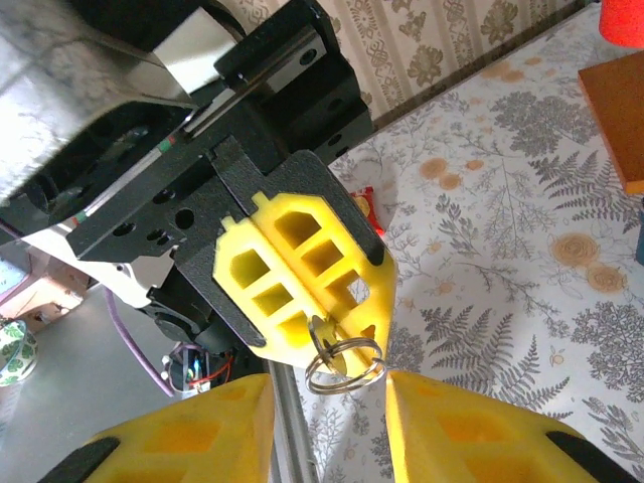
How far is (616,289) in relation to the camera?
34.8 cm

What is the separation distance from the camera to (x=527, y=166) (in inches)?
18.73

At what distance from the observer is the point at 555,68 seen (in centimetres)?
55.8

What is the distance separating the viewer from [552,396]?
32.1 cm

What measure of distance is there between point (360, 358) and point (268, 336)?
0.029 meters

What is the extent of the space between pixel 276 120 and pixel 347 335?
0.074 metres

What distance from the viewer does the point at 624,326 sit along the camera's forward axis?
32.8 cm

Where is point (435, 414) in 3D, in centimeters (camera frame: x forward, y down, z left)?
(7.0, 3.1, -2.0)

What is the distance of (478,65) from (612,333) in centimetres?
55.7

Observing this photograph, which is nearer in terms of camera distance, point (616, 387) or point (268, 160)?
point (268, 160)

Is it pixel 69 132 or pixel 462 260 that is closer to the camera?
pixel 69 132

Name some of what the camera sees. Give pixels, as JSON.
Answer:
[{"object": "ring", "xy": [344, 365]}]

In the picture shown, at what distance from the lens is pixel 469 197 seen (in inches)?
19.20

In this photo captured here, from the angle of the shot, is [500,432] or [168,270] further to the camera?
[168,270]

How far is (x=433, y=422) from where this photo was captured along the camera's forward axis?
0.223 feet

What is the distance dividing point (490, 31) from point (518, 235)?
44.7cm

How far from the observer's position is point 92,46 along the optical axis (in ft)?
0.168

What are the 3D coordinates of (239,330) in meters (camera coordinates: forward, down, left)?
(0.116, 0.026, 0.025)
